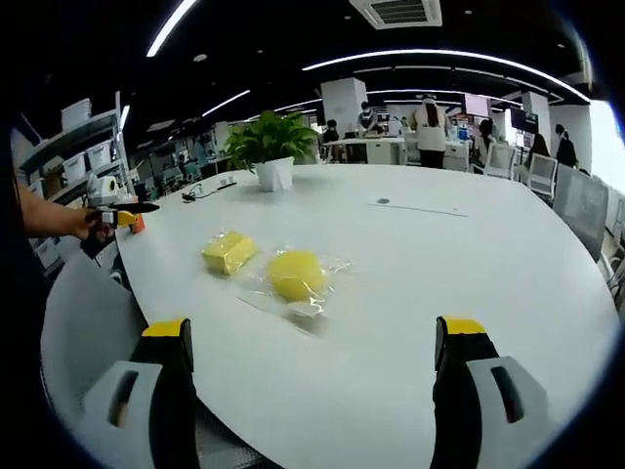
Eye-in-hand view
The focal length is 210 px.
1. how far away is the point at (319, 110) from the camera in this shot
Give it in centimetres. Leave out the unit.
539.9
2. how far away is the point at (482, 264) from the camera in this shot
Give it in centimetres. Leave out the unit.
26.6
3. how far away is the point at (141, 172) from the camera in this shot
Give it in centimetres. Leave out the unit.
430.4
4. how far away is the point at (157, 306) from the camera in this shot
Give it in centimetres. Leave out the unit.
28.0
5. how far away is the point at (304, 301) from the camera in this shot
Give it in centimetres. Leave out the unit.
26.8
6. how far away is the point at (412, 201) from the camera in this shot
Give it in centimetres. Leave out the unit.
54.2
